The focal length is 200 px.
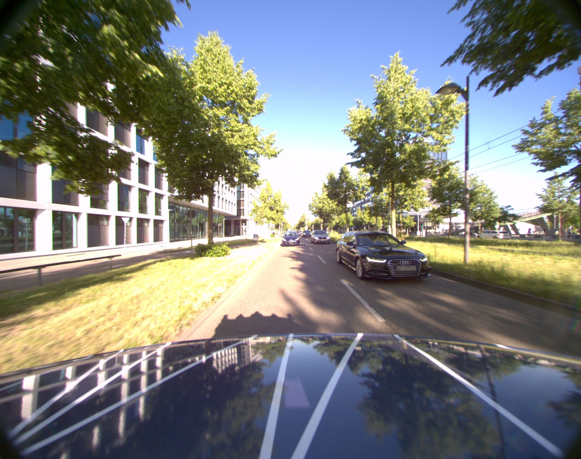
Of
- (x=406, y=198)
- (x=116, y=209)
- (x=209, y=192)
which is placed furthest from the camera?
(x=406, y=198)

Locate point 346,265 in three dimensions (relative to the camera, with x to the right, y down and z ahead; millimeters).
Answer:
(2031, 1235, 7569)

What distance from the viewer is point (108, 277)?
723 cm

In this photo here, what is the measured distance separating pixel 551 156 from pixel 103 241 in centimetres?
3445

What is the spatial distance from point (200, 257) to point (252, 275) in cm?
528

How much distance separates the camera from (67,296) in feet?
17.1

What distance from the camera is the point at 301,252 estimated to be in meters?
14.9

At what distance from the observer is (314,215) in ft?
132

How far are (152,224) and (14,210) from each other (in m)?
12.2

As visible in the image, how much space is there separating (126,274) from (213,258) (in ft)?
14.2

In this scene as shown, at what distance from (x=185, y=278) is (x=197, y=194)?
575 centimetres

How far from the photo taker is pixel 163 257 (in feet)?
45.8

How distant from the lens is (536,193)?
75.4 ft

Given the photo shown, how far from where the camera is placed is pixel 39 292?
5.82 meters

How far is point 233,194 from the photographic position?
59.4 m

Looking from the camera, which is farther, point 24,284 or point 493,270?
point 24,284

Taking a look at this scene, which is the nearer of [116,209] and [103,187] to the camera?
[103,187]

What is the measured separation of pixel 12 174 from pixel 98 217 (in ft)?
19.8

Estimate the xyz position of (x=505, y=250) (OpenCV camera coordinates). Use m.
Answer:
(14.33, 1.24, 13.68)

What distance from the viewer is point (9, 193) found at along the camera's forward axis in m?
12.6

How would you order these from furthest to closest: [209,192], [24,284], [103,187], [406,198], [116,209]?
[406,198]
[116,209]
[209,192]
[24,284]
[103,187]

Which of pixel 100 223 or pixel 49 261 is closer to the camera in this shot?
pixel 49 261

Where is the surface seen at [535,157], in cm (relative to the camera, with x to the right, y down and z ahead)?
(1530, -464, 1280)
